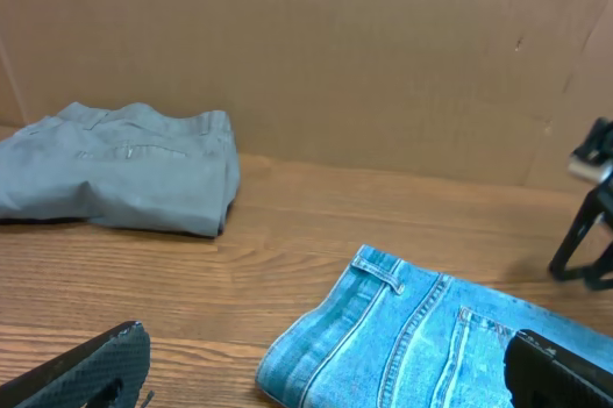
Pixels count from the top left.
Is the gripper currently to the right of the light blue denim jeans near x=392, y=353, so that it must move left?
no

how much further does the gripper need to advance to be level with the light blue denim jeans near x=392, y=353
5.1in or so.

